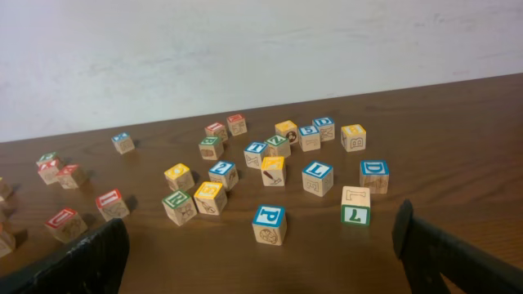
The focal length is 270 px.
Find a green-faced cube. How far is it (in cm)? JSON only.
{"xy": [178, 203], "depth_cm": 32.9}
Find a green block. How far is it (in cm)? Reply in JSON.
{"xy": [355, 213], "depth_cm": 28.9}
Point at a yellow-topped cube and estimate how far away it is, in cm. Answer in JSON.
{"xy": [273, 166], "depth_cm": 36.5}
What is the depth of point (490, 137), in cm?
39.5
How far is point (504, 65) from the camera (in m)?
0.563
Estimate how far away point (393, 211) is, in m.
0.305
